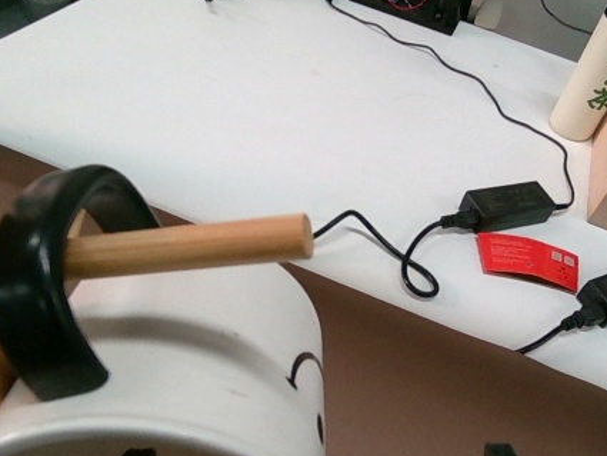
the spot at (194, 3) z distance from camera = 91 centimeters
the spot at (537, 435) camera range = 45 centimeters
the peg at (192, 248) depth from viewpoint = 12 centimeters
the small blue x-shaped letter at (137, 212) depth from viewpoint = Not in this picture
